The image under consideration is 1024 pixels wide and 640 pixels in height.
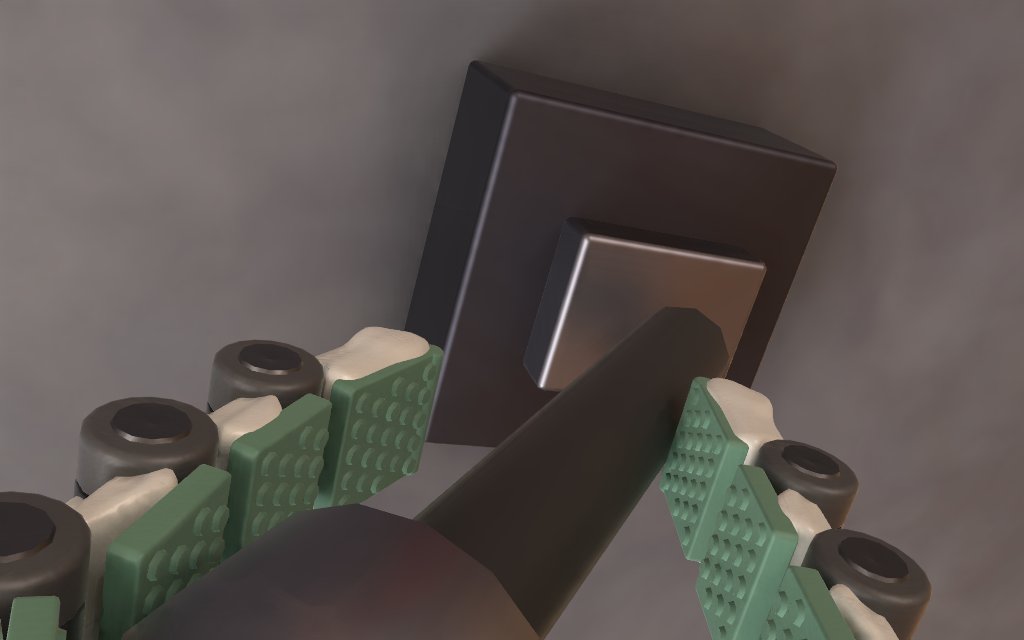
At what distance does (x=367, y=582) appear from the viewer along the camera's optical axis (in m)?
0.08

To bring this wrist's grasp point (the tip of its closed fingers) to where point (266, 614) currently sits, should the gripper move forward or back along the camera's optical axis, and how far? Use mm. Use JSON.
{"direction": "back", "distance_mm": 72}

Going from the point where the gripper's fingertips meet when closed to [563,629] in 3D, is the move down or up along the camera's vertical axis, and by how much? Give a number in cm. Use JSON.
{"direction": "down", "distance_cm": 8.9}

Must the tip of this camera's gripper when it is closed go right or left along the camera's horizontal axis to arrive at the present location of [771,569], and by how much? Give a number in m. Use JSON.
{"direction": "right", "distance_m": 0.035}

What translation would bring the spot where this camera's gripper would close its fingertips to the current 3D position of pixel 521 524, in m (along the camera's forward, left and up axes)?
(-0.034, -0.003, -0.006)

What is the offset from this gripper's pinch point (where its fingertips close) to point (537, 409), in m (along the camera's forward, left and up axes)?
(0.094, -0.008, -0.004)

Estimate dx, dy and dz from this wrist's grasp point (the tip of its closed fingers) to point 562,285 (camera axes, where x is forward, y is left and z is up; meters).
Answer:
(0.068, -0.013, 0.027)

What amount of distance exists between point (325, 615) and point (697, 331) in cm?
13.6

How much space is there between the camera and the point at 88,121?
8.57 inches

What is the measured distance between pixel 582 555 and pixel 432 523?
0.075 ft

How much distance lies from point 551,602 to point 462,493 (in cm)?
1.7

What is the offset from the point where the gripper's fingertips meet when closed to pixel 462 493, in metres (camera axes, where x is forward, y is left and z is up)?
(-0.030, 0.004, -0.003)

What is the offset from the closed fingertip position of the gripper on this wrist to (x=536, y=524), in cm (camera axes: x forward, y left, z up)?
(-3.3, -0.5, -0.6)

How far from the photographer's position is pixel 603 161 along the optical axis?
21.8 cm

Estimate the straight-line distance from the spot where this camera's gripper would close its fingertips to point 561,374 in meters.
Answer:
0.08

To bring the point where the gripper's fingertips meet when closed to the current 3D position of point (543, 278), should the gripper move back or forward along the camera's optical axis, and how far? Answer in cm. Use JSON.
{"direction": "forward", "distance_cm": 7.8}

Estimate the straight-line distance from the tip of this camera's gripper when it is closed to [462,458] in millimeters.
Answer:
142

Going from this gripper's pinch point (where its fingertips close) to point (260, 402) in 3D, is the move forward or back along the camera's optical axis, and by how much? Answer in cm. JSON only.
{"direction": "back", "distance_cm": 3.0}

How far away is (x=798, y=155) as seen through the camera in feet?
0.77

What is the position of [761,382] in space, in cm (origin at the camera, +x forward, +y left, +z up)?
(31.1, -8.2, -2.0)
